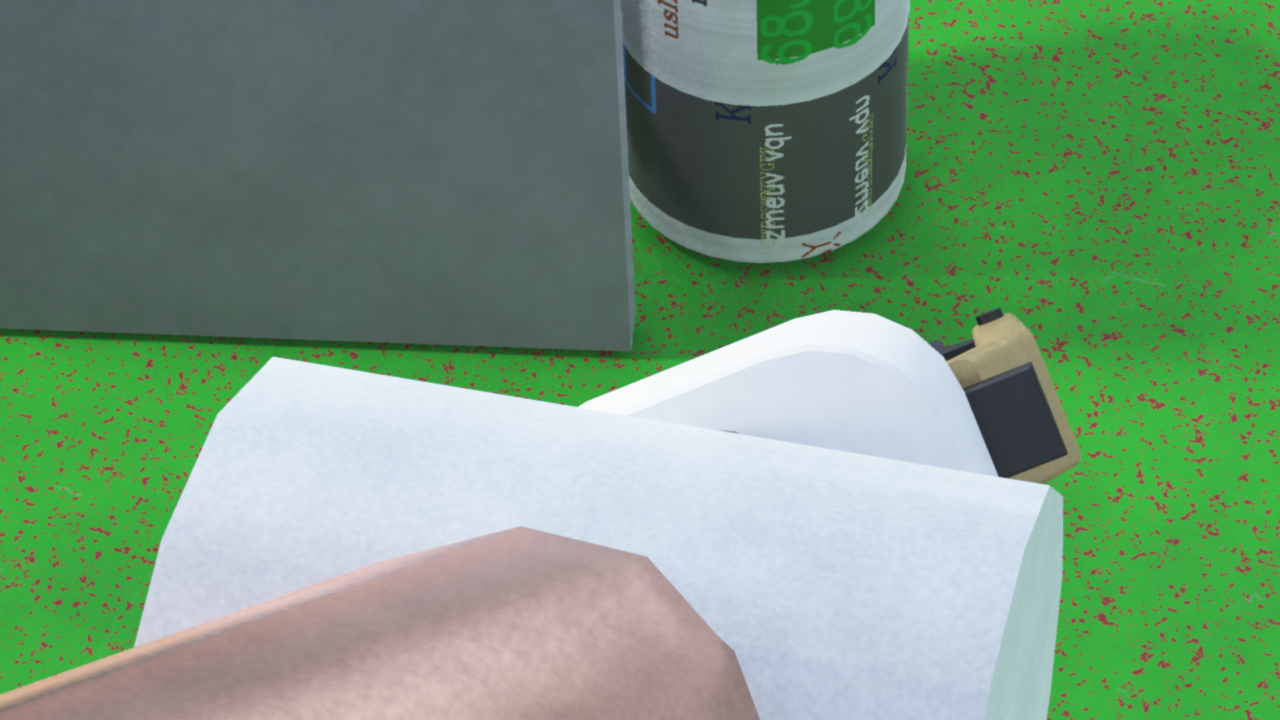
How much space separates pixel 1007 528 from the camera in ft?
1.24

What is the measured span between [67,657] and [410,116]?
154mm

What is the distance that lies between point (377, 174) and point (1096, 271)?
0.19 meters

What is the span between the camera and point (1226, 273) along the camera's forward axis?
1.01m

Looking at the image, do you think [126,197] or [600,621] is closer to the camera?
[600,621]

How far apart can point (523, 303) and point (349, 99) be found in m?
0.08

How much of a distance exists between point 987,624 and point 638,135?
2.113 feet

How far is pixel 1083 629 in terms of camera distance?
3.053 feet

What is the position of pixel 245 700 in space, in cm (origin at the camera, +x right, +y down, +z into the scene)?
(-2.9, 2.5, 29.1)

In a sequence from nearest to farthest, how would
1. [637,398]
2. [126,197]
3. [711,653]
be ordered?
[711,653]
[637,398]
[126,197]

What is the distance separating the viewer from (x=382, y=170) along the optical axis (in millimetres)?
957

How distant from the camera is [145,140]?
956mm

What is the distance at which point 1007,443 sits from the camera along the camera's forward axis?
1.928 feet

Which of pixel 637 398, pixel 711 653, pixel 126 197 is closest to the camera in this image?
pixel 711 653

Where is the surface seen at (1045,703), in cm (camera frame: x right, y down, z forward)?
(4.4, 3.7, 42.5)

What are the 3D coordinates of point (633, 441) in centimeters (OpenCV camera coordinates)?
(-0.1, 0.8, 39.1)

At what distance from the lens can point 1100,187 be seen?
103.6 cm

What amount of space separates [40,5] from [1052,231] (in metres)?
0.27

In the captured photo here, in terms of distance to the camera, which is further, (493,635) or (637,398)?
(637,398)

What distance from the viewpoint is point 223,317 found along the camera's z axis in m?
1.00

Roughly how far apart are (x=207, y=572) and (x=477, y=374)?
2.032 feet

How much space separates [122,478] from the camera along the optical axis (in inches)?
38.38
